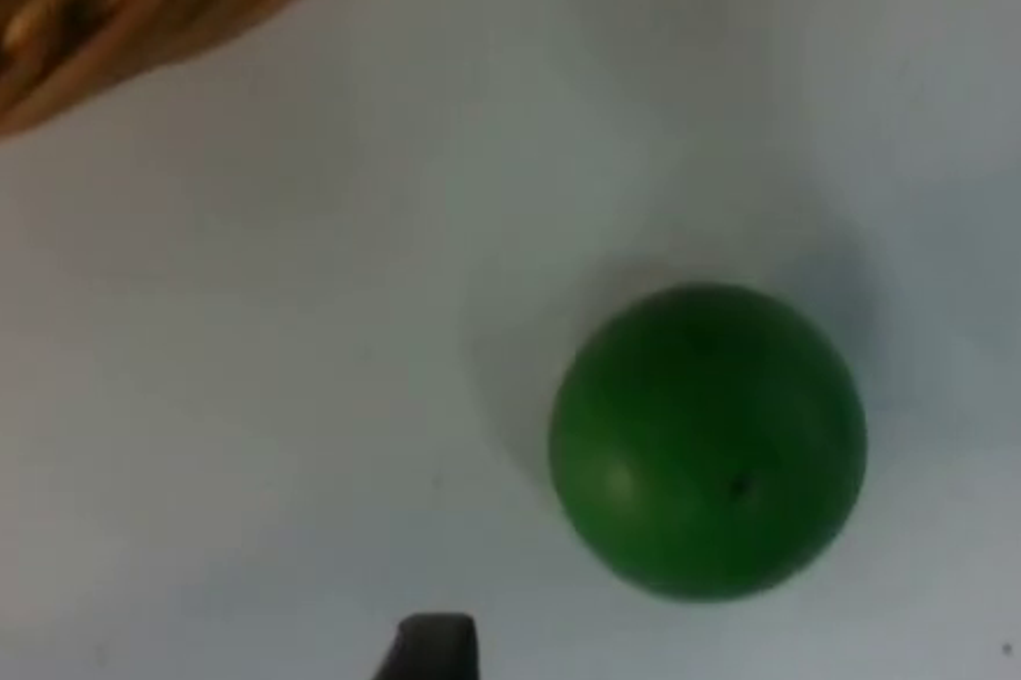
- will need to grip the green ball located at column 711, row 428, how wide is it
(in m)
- Roughly 0.04m.
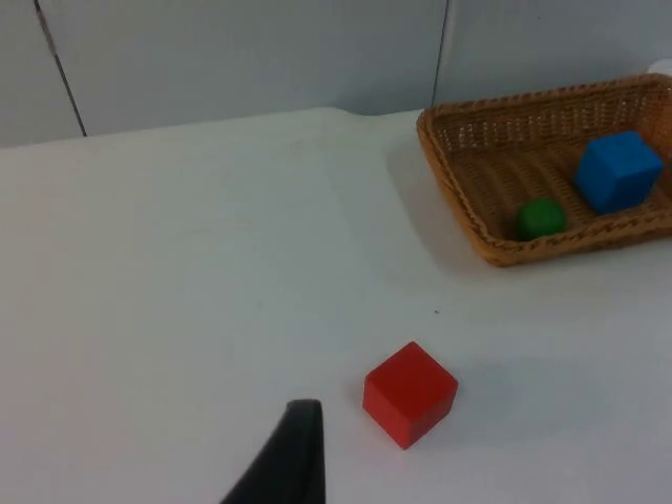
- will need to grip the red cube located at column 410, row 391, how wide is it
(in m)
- Roughly 0.06m.
